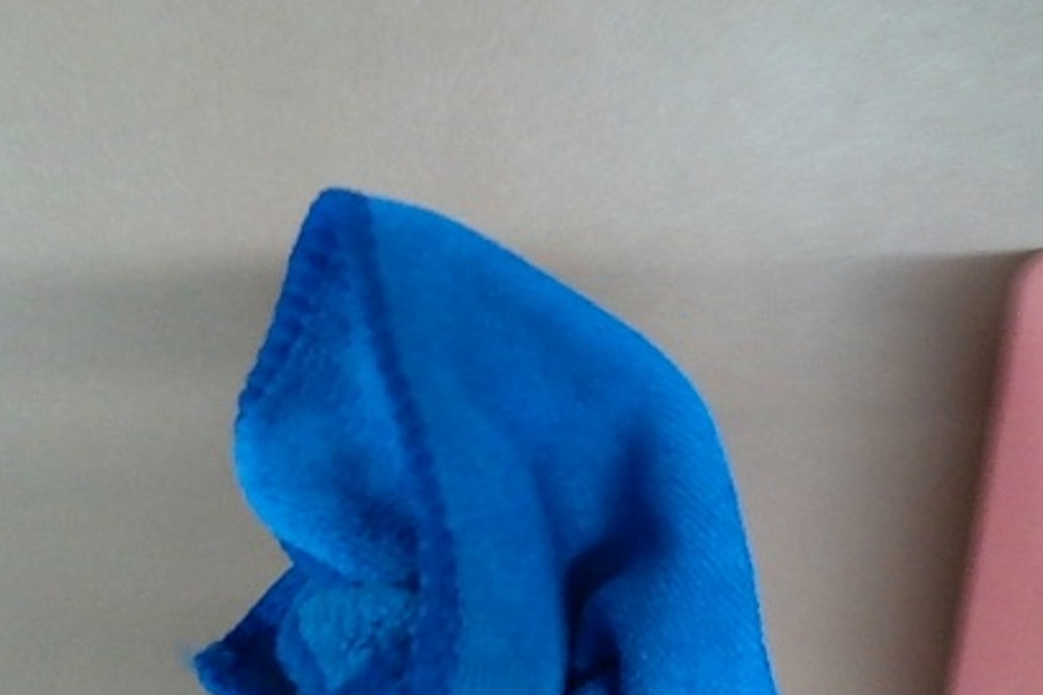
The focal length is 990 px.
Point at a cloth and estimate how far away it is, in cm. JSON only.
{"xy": [509, 617], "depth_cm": 15.2}
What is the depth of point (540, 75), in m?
0.265
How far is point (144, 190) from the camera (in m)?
0.274
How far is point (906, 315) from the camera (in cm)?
28.2
